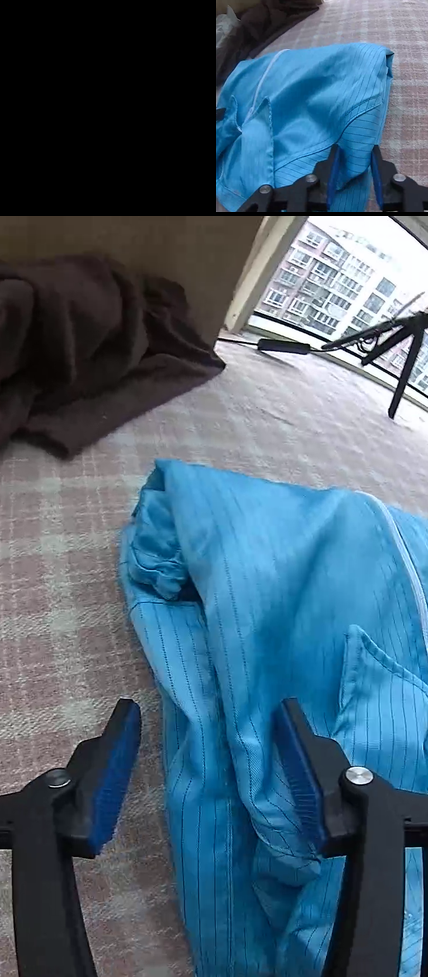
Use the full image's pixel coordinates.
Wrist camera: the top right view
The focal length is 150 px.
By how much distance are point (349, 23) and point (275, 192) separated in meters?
0.29

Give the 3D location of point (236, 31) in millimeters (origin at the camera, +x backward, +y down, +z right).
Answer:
(-346, -203, -252)

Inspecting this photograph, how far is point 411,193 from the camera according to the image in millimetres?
54

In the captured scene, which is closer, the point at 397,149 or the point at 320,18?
the point at 397,149

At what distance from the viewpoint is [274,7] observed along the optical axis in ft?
1.14

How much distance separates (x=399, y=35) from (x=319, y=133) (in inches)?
7.76

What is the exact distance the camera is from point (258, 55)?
34.1 cm

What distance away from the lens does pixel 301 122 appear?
0.15 m

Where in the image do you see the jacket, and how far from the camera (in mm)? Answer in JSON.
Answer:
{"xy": [309, 92], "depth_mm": 153}

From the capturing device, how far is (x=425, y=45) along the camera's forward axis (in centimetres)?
17.7

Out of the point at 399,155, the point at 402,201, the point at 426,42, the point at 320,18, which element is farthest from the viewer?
the point at 320,18

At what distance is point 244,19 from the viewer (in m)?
0.35

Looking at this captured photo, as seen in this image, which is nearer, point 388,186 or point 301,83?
point 388,186

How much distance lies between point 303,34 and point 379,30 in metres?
0.16

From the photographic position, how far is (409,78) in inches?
6.55

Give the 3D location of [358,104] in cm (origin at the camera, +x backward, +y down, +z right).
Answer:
(-11.1, -0.1, 2.7)

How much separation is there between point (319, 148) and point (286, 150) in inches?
1.37

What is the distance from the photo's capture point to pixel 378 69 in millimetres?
122
